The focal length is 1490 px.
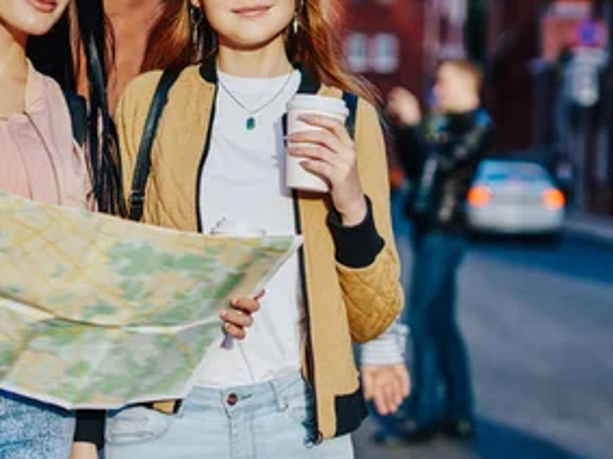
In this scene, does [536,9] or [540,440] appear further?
[536,9]

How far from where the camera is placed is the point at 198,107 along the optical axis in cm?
263

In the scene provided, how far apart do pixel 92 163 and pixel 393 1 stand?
7249 cm

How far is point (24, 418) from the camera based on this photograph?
2.38 meters

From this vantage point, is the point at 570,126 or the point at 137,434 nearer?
the point at 137,434

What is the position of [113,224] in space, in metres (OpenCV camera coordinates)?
(-0.29, -0.01, 2.28)

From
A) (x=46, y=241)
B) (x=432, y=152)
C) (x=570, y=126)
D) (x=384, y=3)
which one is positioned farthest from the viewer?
(x=384, y=3)

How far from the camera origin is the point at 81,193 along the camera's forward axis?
252cm

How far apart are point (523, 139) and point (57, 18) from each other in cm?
5477

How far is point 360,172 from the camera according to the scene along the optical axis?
8.49 feet

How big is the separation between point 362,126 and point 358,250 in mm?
242

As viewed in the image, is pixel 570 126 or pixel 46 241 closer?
pixel 46 241

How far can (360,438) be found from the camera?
25.5ft

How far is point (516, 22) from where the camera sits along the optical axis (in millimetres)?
59311

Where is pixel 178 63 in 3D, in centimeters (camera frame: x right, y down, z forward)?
(-24, -31, 283)

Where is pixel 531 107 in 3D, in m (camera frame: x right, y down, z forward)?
(8.31, -4.52, 54.58)

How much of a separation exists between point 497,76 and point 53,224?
6151cm

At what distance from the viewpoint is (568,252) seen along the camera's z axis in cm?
2519

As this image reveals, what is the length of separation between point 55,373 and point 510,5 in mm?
60520

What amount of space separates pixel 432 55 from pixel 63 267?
73.2 metres

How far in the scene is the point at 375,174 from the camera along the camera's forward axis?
261cm

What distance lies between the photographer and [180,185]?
8.48 feet

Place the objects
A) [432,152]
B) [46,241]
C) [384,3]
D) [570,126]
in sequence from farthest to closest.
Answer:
[384,3], [570,126], [432,152], [46,241]
